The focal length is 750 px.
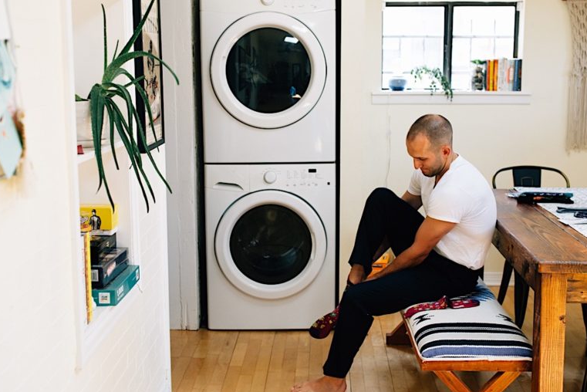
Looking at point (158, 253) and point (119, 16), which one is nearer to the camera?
point (119, 16)

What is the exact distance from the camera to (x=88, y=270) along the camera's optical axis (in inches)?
79.8

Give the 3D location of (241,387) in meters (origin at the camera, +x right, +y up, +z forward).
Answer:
(-0.22, -0.82, 3.24)

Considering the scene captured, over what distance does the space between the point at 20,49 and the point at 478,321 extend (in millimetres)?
1843

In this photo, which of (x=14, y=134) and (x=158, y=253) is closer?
(x=14, y=134)

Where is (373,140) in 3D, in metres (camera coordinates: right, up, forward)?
(0.50, 0.35, 4.68)

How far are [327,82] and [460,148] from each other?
133 cm

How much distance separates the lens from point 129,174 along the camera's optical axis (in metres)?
2.36

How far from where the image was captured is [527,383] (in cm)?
324

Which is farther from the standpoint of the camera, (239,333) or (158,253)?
(239,333)

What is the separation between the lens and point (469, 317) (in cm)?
273

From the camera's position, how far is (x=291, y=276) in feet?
12.8

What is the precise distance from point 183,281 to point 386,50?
196cm

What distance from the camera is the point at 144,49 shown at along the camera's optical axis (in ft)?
8.48

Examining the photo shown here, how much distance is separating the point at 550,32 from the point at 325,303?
2211 mm

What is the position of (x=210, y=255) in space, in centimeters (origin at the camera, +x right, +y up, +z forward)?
(-43, -30, 387)

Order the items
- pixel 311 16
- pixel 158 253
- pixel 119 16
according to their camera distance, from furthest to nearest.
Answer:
pixel 311 16 > pixel 158 253 > pixel 119 16

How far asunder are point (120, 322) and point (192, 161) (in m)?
1.57

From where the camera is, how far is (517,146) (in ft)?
15.4

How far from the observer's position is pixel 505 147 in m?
4.68

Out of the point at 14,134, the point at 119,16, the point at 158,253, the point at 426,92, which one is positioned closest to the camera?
the point at 14,134

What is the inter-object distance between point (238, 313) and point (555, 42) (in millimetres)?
2549

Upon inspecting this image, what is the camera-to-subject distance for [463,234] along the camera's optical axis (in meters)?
2.96
